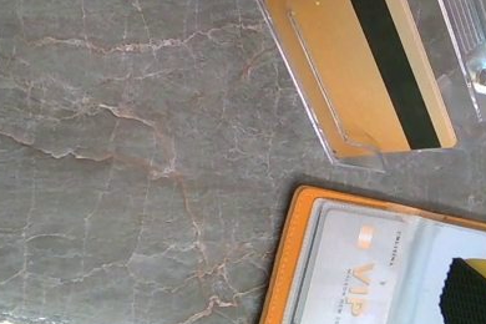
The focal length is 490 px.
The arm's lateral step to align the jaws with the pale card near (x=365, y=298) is 3 in right.
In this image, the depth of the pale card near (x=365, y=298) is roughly 10 in.
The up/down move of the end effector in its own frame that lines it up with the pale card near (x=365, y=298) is 5 in down.
